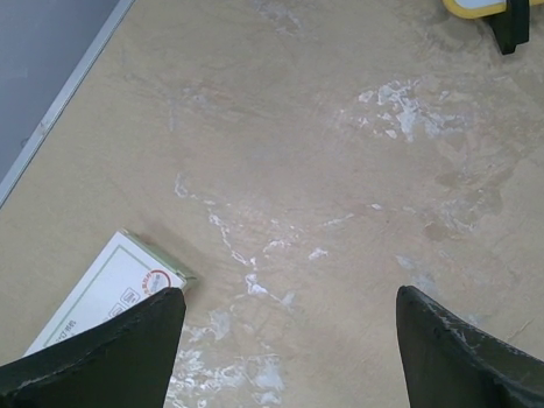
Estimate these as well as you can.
The difference in camera distance, the point at <12, 164> minus the point at <320, 133>, is 2 in.
The camera is separated from the point at <5, 388> by 3 in.
The distance from the camera to the point at <543, 304> is 11 in.
The estimated distance from the point at <543, 304> to the point at <12, 164> is 16 in.
The depth of the point at <452, 12> is 11 in.
The point at <417, 106> appears at a camera distance of 12 in.
The camera is separated from the point at <327, 258> by 12 in.
As the crow flies, the point at <452, 12> to the point at <5, 388> is 12 in.
